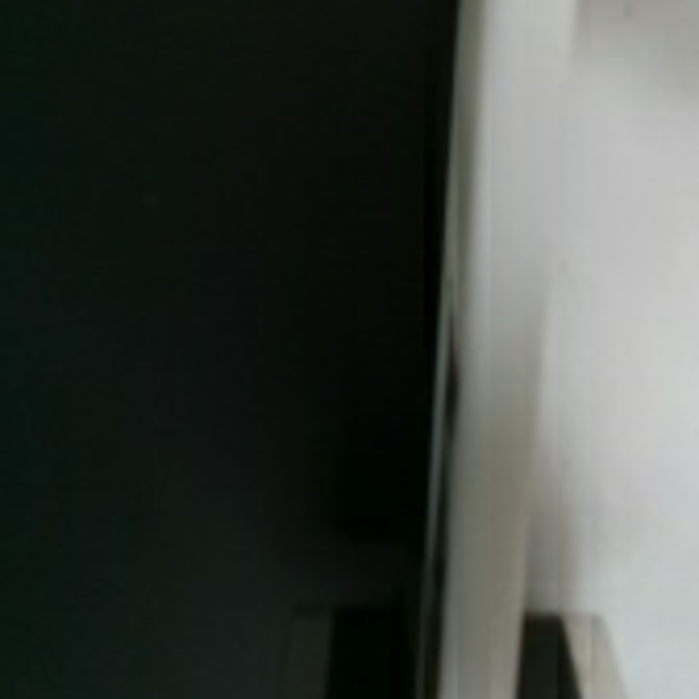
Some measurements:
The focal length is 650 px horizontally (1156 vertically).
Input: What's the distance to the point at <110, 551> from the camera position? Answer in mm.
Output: The point at <110, 551> sits about 94 millimetres away.
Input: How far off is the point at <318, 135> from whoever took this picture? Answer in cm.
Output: 7.9 centimetres from the camera.
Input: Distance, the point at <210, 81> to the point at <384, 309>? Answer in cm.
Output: I get 2.7 centimetres.
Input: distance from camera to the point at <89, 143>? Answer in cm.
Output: It's 8.2 centimetres away.
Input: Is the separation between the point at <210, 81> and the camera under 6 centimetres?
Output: no
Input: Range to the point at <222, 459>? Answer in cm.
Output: Looks like 8.9 centimetres.
